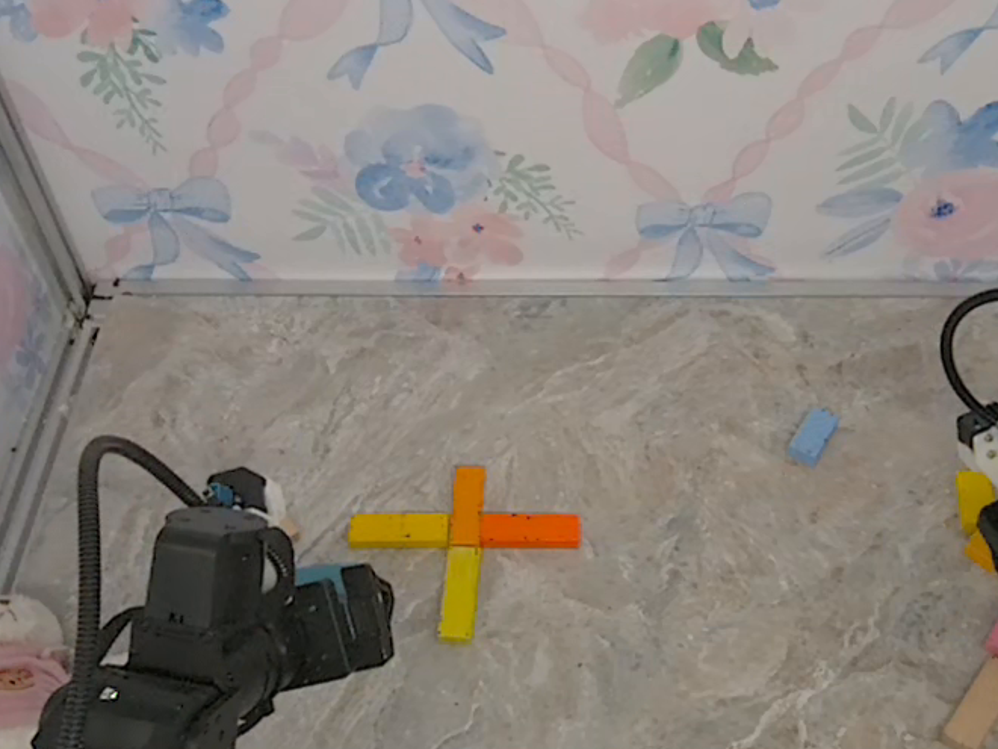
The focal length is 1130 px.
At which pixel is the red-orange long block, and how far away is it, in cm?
(498, 528), 102.3 cm
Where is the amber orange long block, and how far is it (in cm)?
(472, 501), 105.2 cm
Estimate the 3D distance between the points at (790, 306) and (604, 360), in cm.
22.0
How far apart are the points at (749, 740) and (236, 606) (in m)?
0.468
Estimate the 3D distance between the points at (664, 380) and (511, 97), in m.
0.317
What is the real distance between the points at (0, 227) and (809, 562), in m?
0.843
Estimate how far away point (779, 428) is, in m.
1.112
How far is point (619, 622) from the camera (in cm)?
98.1
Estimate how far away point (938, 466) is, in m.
1.078
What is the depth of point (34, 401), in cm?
118.8
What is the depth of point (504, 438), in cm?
110.3
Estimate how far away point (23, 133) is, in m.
1.094
